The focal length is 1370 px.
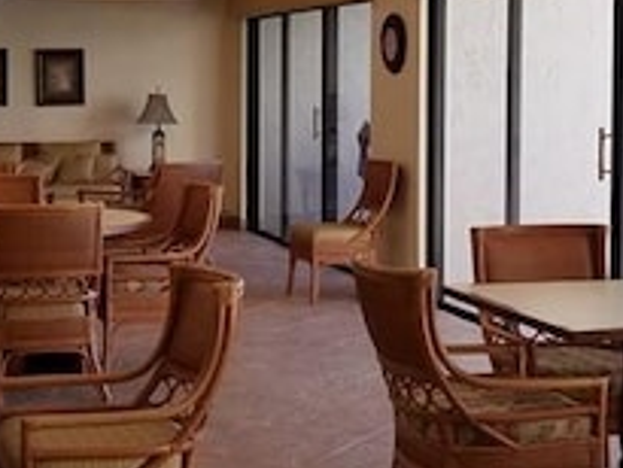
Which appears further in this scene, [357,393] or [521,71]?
[521,71]

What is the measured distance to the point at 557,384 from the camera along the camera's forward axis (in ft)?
12.6

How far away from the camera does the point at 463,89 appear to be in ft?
28.0

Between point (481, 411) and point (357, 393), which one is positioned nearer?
point (481, 411)

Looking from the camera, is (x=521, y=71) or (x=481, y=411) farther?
(x=521, y=71)

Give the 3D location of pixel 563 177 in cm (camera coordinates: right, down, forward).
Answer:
(149, -34, 828)

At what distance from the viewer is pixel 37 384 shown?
3.71 metres

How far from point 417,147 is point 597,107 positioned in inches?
44.3

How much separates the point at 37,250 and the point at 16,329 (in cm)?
34

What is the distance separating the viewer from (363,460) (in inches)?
202

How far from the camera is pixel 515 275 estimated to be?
4948 millimetres

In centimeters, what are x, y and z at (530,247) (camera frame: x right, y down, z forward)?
(78, 5, 499)

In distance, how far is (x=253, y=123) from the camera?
1268 centimetres

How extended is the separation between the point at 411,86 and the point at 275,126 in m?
3.89

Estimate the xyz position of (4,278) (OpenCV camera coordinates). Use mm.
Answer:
(-1287, 185, 5676)

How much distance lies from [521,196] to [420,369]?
15.3 feet

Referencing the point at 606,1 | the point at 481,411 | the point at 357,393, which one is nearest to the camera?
the point at 481,411

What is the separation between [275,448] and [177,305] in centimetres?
163

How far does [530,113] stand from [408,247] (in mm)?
1159

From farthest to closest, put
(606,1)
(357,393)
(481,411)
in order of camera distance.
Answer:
(606,1) → (357,393) → (481,411)

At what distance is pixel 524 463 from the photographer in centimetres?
387

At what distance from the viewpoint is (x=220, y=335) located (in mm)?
3427

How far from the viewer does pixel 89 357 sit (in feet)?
19.0
